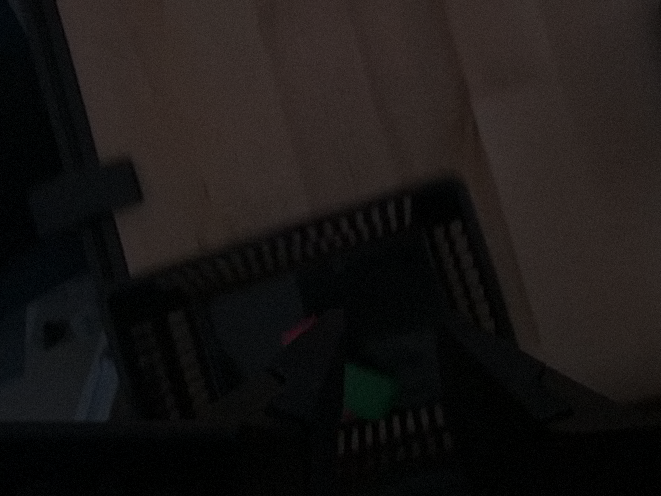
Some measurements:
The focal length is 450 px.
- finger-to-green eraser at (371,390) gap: 4 inches
